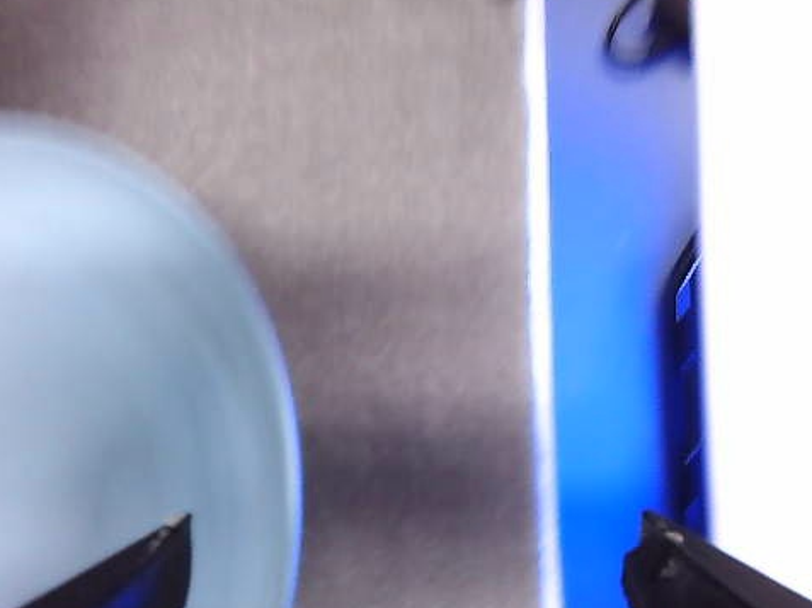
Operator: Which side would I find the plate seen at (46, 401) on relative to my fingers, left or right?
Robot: left
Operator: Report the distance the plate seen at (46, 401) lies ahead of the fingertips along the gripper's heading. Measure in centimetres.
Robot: 9.0
